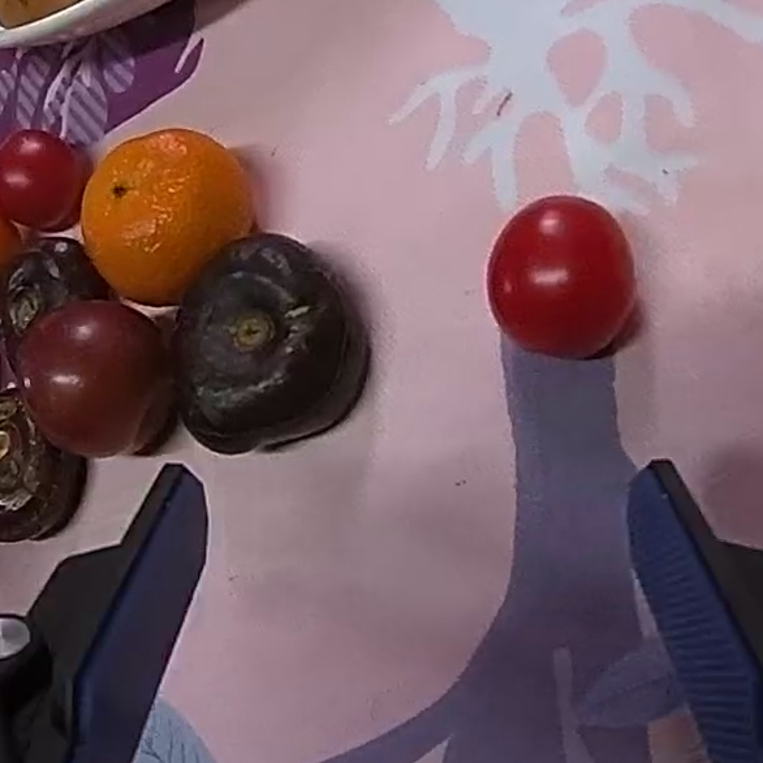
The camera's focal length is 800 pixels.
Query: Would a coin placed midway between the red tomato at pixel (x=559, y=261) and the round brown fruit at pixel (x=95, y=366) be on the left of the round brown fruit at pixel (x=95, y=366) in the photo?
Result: no
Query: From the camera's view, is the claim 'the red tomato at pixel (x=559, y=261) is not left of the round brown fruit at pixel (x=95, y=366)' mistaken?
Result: no
